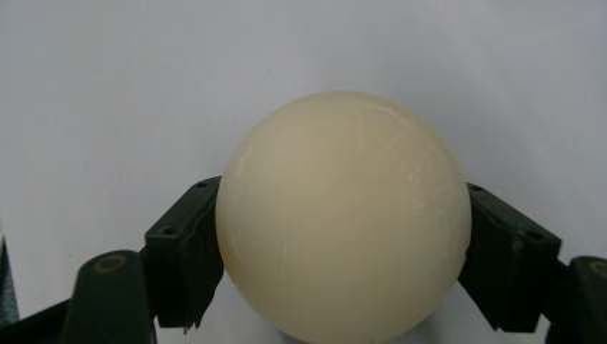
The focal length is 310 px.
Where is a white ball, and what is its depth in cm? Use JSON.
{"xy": [344, 201], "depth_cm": 6.8}
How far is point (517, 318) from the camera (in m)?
0.07
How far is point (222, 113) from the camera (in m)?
0.13
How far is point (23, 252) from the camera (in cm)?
12.1
